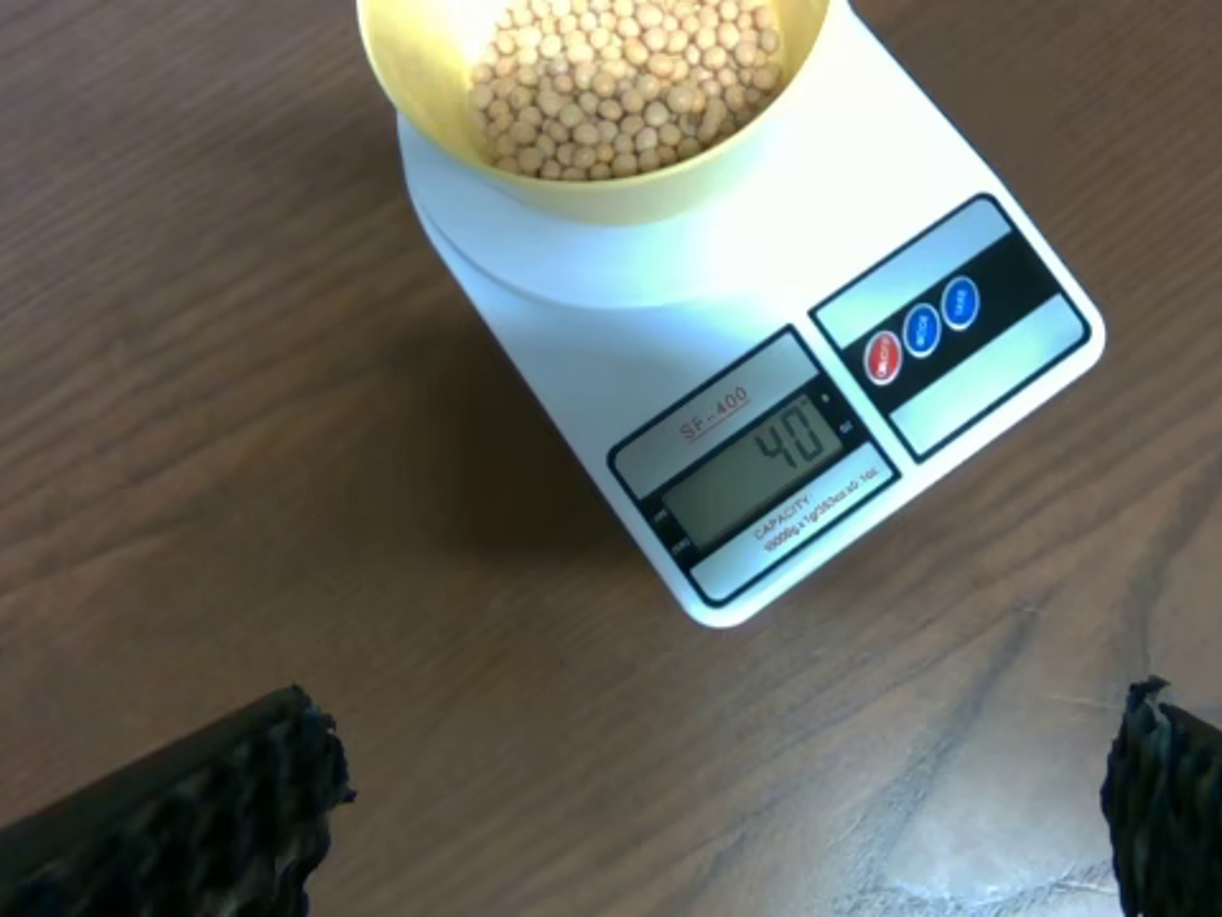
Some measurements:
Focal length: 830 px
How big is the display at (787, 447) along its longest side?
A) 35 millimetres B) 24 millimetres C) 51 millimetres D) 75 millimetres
C

